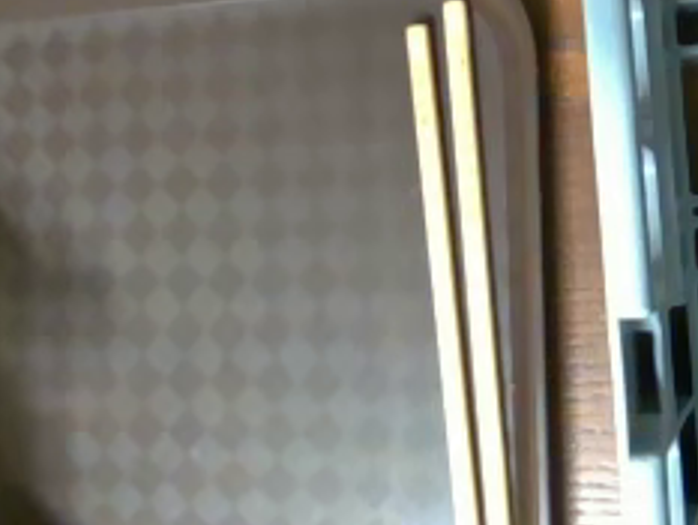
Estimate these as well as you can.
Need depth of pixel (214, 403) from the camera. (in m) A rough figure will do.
0.35
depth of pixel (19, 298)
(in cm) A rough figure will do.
39
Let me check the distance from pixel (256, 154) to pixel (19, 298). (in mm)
113
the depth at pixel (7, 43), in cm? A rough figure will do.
39
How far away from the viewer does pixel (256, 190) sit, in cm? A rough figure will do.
35
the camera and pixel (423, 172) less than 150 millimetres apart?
no
